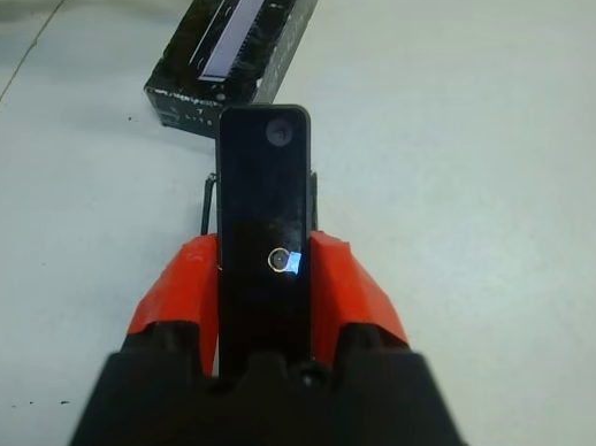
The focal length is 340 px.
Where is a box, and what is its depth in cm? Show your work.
Position in the image: (229, 54)
Endpoints: (182, 18), (285, 73)
Size in pixels = sqrt((285 - 182)**2 + (73 - 18)**2) = 117 px
Real size ~ 5.8 cm
Distance from the camera = focal length * real size / size in pixels = 340 * 5.8 / 117 = 16.9 cm
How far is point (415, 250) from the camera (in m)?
0.152
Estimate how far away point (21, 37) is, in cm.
21.8
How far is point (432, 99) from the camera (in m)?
0.174
